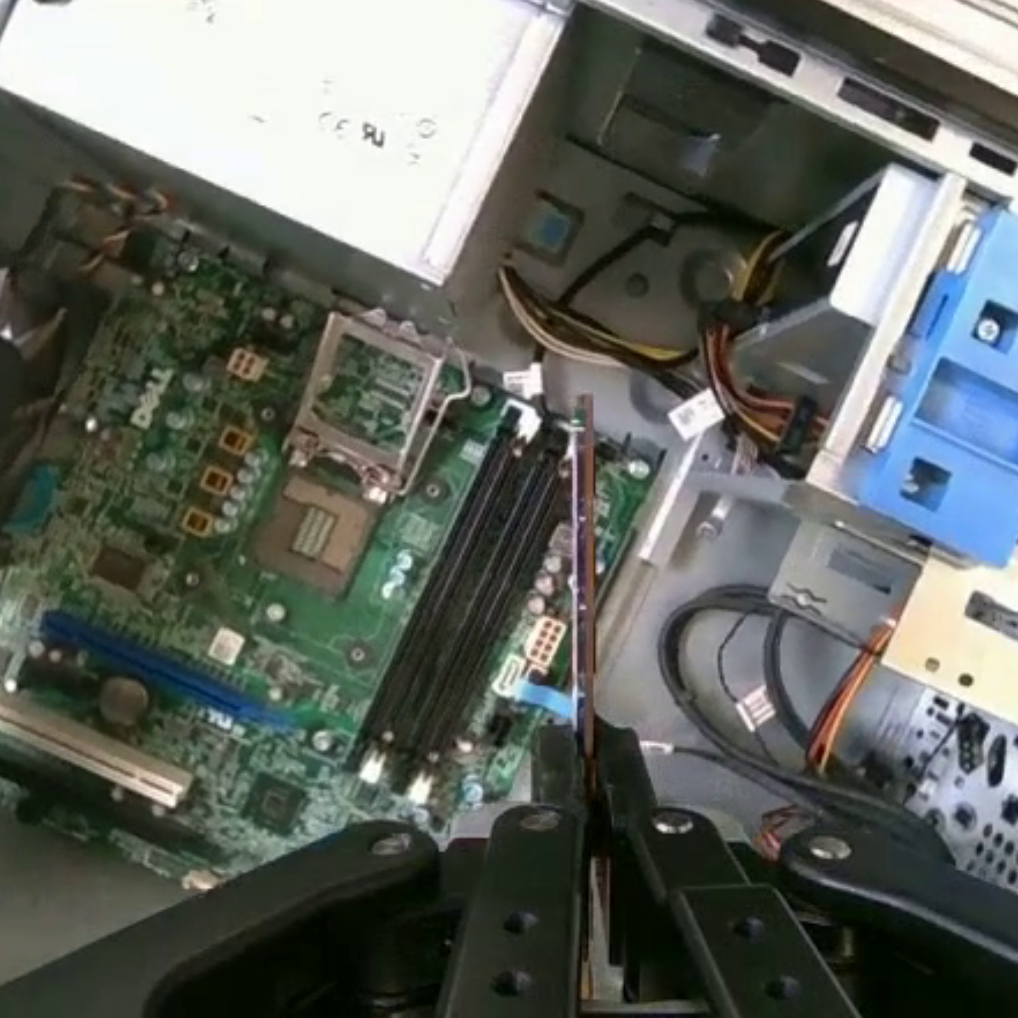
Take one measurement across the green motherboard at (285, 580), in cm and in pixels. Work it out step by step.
Real span ≈ 24.7 cm
Opposite edges: (157, 869), (398, 327)
Span in pixels = √((398 − 157)² + (869 − 327)²) = 593 px
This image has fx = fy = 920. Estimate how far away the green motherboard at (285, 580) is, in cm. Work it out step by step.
Distance = focal length × real span ÷ span in pixels = 920 × 24.7 ÷ 593 = 38.3 cm
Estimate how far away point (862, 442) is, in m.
0.234
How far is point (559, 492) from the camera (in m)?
0.373
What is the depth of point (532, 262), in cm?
38.4
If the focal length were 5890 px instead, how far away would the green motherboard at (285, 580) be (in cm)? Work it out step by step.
Distance = focal length × real span ÷ span in pixels = 5890 × 24.7 ÷ 593 = 245.3 cm
